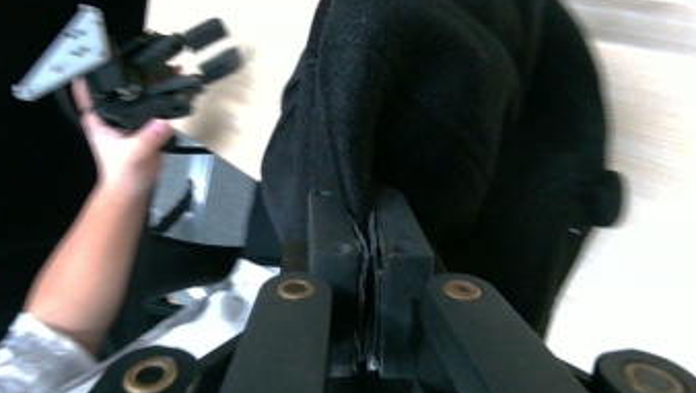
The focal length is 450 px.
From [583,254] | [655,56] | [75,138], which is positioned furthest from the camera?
[75,138]

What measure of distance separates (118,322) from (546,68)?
50.8 centimetres

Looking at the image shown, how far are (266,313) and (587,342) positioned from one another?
0.936 feet

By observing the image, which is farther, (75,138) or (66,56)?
(75,138)

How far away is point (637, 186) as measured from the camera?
263mm

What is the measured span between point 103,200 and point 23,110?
37.12 inches

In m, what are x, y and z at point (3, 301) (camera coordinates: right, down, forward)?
(-1.024, 0.313, 1.247)

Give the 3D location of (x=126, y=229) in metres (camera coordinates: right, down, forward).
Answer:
(-0.230, 0.034, 0.448)

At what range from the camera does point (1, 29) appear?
3.244ft

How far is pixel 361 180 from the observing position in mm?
94

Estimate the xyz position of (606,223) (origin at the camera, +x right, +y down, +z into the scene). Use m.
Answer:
(0.145, 0.015, 0.264)

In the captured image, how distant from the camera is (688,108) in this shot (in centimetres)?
24.5

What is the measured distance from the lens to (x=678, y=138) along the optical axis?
0.250 meters

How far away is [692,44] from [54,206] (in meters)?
1.491

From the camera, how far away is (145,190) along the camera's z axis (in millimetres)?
435

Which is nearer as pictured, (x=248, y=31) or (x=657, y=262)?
(x=657, y=262)

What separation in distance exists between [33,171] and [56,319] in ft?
3.140

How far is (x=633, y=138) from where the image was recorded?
0.261 meters

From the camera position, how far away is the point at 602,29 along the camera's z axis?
0.262m

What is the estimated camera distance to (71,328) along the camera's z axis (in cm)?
46.5

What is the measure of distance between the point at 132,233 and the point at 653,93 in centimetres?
45.2

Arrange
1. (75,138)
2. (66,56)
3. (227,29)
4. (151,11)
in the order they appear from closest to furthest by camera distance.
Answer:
(66,56) → (227,29) → (151,11) → (75,138)
